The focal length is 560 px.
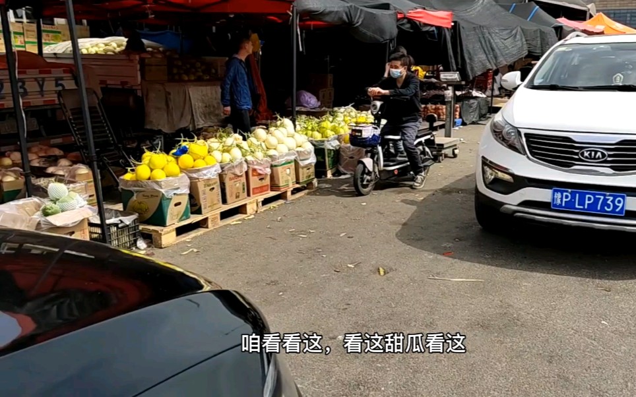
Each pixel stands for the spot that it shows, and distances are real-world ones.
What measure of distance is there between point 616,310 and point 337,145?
4.91 m

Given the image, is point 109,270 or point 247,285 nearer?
point 109,270

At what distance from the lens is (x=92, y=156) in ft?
14.9

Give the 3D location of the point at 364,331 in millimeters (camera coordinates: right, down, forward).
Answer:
(302, 865, 3666)

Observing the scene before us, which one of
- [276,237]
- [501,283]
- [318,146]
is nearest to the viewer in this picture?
[501,283]

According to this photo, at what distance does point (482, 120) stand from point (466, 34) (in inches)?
161

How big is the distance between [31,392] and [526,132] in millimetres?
4144

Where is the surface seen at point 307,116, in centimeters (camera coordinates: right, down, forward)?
(-17, -136, 933)

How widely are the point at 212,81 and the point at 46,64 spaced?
314 cm

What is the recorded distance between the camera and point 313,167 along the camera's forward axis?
736 centimetres

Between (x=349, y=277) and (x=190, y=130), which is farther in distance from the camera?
(x=190, y=130)

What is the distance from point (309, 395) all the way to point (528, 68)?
57.1 feet

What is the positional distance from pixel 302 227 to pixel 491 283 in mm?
2189

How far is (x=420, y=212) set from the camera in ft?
20.8

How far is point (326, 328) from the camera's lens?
3.71 meters

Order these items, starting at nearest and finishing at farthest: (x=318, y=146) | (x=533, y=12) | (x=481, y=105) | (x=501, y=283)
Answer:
(x=501, y=283), (x=318, y=146), (x=481, y=105), (x=533, y=12)

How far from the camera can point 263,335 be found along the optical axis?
2.00m

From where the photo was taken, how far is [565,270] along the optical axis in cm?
455

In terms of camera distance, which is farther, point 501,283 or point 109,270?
point 501,283

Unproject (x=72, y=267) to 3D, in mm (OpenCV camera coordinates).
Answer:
(-889, 250, 2045)

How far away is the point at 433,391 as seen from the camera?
9.91 ft

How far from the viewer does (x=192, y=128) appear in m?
9.28

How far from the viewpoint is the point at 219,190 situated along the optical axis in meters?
5.93
